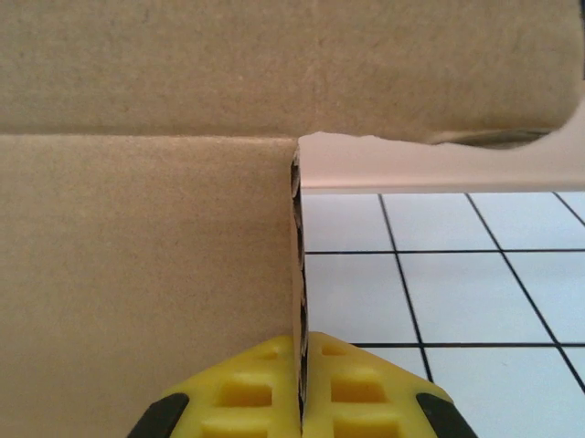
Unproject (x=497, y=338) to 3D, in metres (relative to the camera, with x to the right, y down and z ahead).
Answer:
(0.155, 0.088, 0.270)

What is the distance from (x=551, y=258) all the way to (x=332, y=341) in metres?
0.34

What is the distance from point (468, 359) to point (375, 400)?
0.23m

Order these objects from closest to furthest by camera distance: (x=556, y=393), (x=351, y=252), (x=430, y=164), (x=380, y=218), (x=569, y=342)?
(x=556, y=393), (x=569, y=342), (x=351, y=252), (x=380, y=218), (x=430, y=164)

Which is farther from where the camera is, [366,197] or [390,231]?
[366,197]

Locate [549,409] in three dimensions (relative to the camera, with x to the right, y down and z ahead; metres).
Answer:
(0.165, 0.120, 0.230)

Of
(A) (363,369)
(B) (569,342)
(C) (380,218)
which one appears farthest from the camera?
(C) (380,218)

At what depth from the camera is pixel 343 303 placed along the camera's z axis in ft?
0.99

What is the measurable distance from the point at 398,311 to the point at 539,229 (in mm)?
190

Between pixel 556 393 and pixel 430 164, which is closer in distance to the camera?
pixel 556 393

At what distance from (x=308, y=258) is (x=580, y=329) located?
0.730 feet

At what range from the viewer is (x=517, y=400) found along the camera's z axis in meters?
0.23

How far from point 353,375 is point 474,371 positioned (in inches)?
8.97

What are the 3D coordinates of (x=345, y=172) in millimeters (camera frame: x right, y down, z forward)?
(66, -63, 446)

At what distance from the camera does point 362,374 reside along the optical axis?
0.07 meters

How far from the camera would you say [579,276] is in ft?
1.03

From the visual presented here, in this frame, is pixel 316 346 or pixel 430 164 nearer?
pixel 316 346

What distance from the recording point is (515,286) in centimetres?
30.7

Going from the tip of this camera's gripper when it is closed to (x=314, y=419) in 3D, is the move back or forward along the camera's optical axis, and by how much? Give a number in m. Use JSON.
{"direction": "back", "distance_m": 0.037}

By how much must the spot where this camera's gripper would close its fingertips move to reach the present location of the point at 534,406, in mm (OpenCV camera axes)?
(154, 85, 138)

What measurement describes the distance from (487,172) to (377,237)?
19.0 centimetres

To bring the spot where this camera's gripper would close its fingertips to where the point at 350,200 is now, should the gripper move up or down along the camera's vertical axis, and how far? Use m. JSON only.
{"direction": "up", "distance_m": 0.060}

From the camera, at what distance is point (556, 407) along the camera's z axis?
0.757 ft

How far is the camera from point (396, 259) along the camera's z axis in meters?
0.34

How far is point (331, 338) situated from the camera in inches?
3.43

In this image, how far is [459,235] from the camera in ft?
1.18

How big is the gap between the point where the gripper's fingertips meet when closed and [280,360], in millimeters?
18
